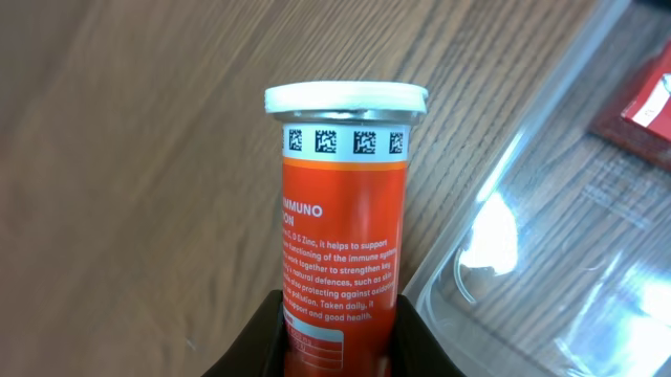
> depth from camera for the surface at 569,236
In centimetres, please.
around 18.3 cm
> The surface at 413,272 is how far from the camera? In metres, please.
around 0.203 m
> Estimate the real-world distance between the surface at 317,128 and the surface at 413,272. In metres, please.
around 0.157 m
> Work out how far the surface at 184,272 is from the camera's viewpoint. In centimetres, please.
around 24.6 cm
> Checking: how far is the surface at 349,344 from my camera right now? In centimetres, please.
around 7.2 cm
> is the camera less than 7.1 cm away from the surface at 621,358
no
